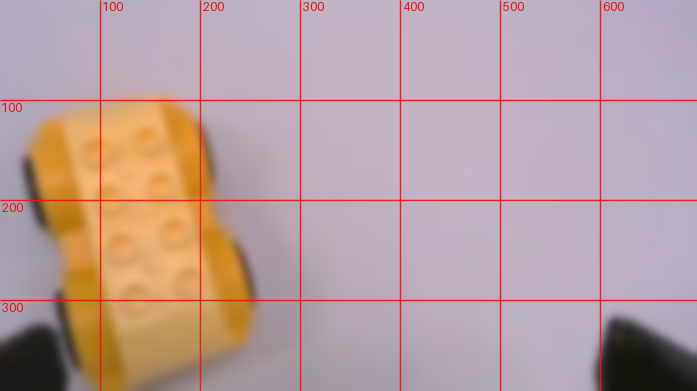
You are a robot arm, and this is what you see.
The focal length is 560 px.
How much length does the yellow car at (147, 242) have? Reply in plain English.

The physical length of the yellow car at (147, 242) comes to roughly 3.5 inches.

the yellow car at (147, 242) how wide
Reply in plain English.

To fit around the yellow car at (147, 242), the fingers should spread 2.0 inches.

